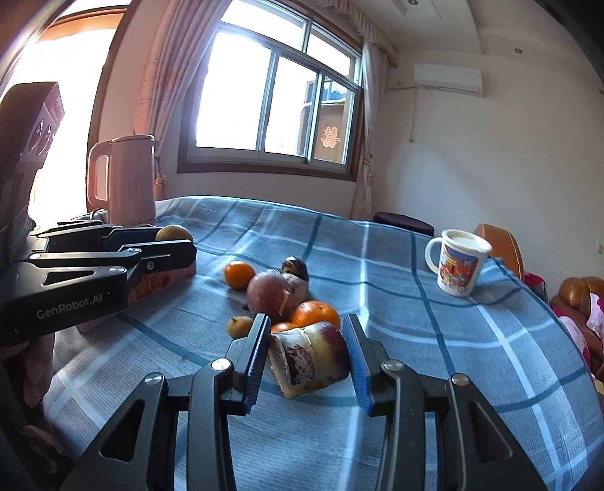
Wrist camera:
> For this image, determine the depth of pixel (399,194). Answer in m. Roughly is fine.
About 2.3 meters.
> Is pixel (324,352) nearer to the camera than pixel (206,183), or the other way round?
Pixel (324,352).
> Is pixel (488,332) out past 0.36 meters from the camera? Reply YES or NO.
NO.
